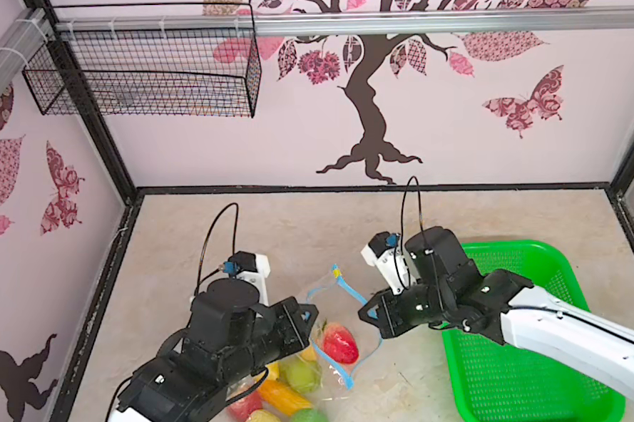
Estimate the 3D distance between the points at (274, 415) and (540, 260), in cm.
57.2
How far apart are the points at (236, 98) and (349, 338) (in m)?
0.438
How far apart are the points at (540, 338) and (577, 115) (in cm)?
76.9
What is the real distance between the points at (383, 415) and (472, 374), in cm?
17.9
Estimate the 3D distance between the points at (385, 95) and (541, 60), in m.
0.322
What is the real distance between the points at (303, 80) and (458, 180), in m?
0.458
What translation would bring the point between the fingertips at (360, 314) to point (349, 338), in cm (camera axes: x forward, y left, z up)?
0.8, 1.7, -4.1
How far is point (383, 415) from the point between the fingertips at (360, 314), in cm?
20.6
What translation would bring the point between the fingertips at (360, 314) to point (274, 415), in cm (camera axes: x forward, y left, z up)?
3.1, 14.3, -17.4
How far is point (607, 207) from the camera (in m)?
1.209
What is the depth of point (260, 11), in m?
0.943
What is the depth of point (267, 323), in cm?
64.0
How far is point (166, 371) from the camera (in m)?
0.529
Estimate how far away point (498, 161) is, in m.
1.240
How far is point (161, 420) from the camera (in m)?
0.492
